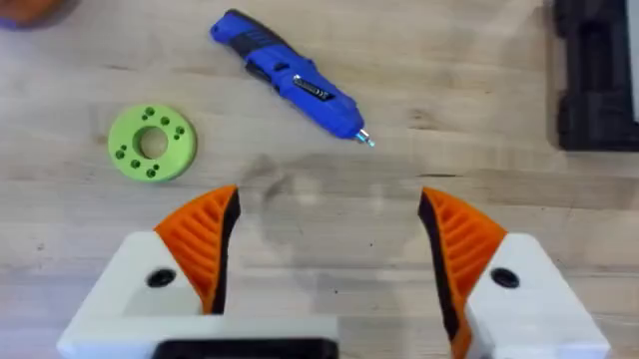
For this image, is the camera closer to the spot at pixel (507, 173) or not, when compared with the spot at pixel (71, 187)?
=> No
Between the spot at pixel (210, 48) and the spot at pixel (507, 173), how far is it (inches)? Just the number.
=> 16.1
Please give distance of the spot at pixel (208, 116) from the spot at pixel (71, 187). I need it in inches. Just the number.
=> 6.7
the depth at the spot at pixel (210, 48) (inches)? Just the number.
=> 17.2
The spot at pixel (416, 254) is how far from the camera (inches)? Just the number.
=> 18.1
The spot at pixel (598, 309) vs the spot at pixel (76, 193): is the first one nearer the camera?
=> No
